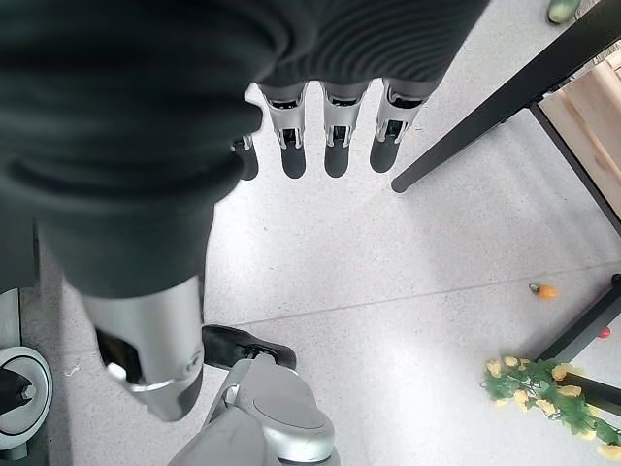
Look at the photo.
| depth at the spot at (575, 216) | 682 mm |
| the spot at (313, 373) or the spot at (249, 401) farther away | the spot at (313, 373) |
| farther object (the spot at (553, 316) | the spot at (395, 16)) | the spot at (553, 316) |
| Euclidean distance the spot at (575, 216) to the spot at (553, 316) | 235 mm |
